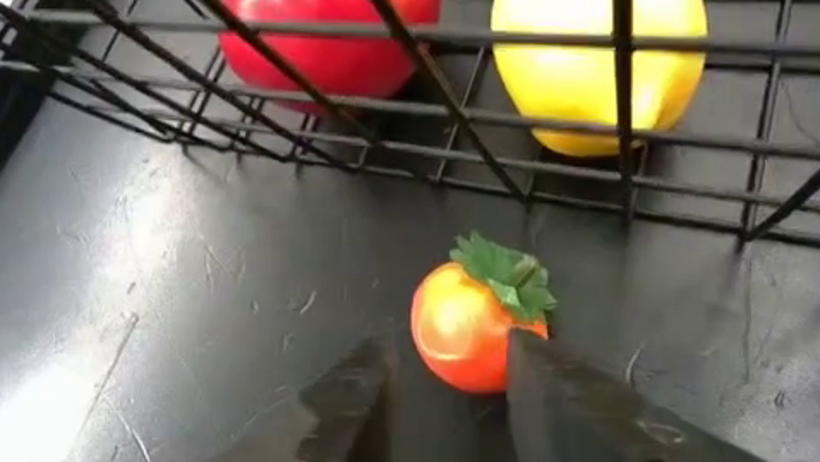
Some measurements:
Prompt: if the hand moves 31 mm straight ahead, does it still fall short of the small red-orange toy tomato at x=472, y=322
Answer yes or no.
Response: no

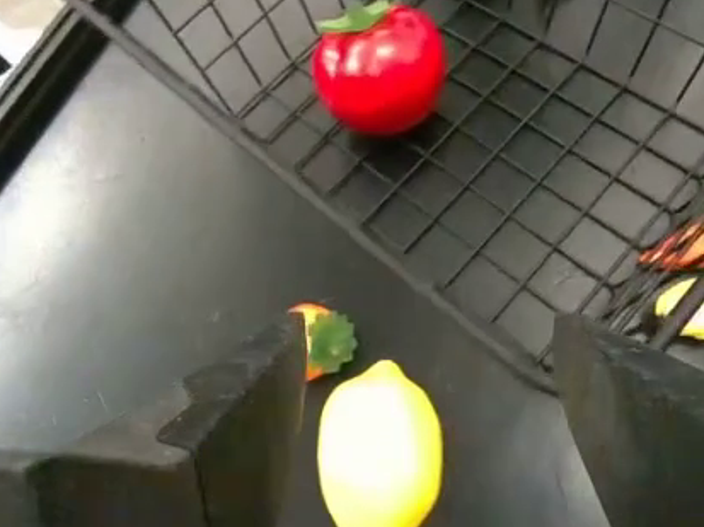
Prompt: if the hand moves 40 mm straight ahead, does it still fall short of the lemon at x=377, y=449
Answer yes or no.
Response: yes

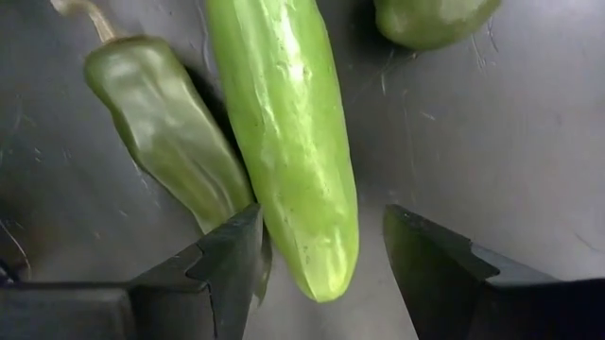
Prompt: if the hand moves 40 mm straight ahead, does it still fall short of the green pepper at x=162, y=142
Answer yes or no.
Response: no

